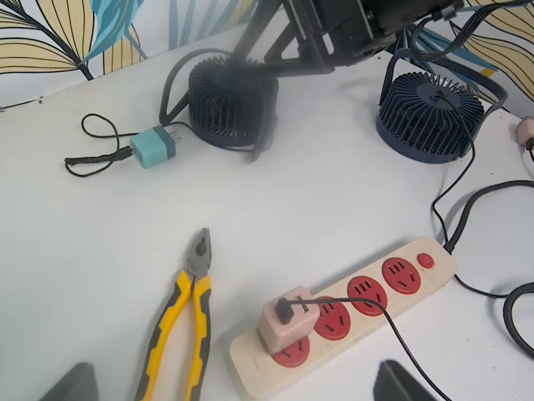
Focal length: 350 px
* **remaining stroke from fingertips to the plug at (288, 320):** 12 cm.
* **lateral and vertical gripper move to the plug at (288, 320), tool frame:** Right: 4 cm and down: 11 cm.
